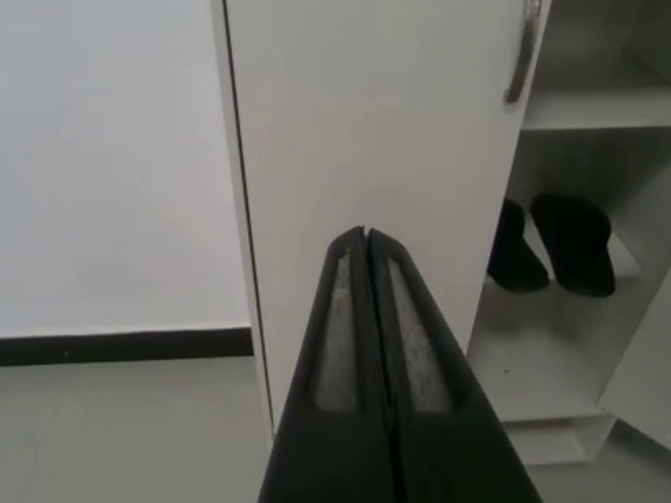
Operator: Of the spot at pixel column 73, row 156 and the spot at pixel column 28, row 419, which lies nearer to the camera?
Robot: the spot at pixel column 73, row 156
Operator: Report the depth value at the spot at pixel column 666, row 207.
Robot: about 61.4 centimeters
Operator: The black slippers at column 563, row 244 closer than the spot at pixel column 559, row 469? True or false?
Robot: true
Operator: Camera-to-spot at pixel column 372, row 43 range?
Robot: about 39.7 centimeters
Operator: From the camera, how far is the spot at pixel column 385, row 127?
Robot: about 43.8 centimeters
